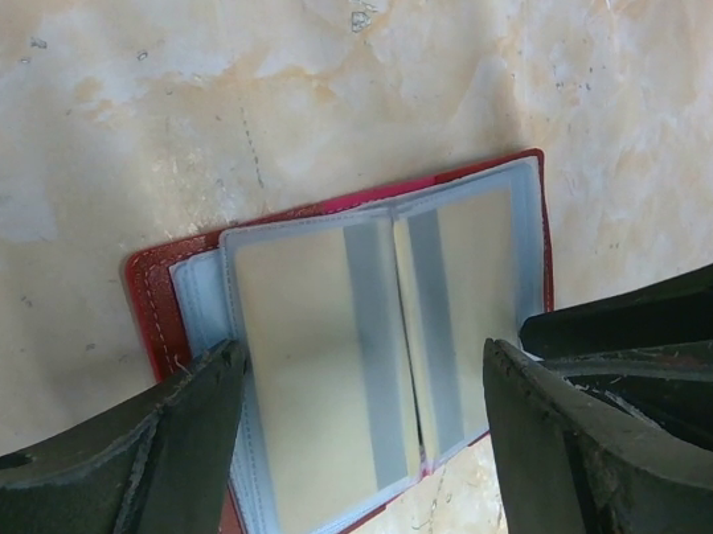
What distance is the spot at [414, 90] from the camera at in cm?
19.0 centimeters
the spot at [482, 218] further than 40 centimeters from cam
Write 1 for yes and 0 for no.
0
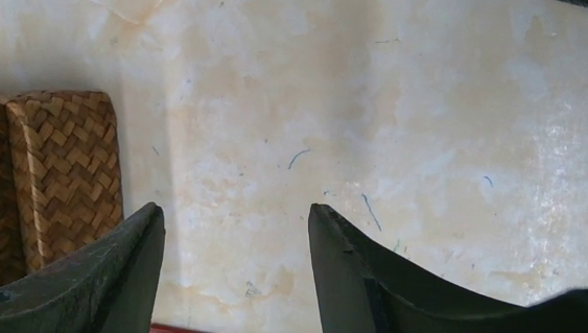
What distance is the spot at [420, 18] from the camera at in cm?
25.0 centimeters
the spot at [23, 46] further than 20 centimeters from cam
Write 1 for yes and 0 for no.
1
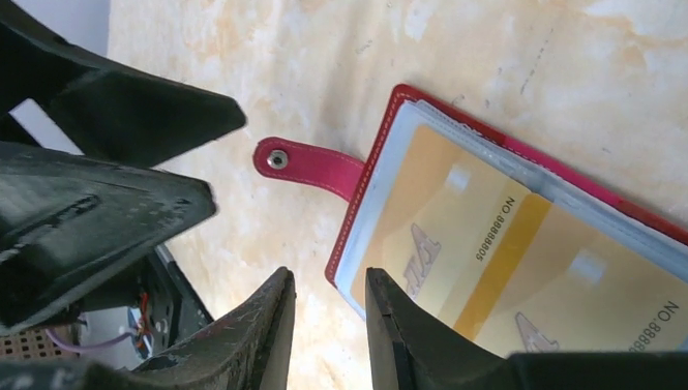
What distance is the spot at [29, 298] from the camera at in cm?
14.8 centimeters
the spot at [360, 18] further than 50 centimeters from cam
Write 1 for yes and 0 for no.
0
